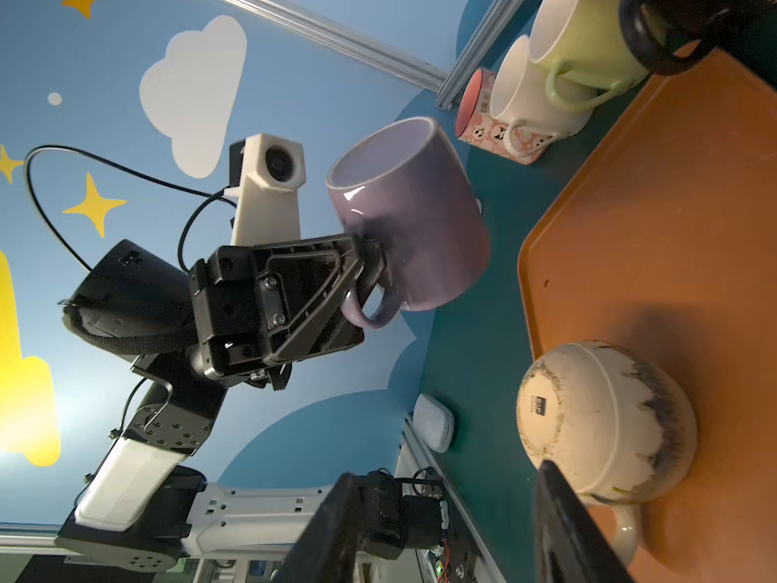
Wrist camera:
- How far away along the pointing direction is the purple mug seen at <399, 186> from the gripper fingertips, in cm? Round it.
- Still 13 cm.
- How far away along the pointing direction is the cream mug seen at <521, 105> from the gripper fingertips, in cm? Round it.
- Still 36 cm.
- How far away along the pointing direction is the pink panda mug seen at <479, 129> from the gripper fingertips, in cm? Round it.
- Still 43 cm.
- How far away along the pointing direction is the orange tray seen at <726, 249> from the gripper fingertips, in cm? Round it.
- Still 15 cm.
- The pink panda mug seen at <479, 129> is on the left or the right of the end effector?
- Easy: right.
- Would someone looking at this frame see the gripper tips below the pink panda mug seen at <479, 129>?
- Yes.
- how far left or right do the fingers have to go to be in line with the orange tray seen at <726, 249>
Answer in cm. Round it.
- From here, 20 cm to the right.
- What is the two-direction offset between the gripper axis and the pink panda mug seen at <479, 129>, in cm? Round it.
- Go 7 cm to the right and 5 cm up.
